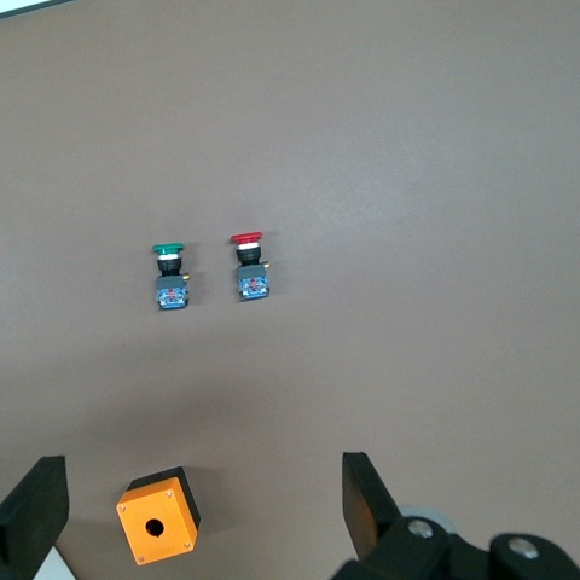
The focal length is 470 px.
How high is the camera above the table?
approx. 57.9 cm
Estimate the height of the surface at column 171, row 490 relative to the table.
approx. 6.1 cm
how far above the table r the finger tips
approx. 42.1 cm
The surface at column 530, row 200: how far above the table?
approx. 0.0 cm
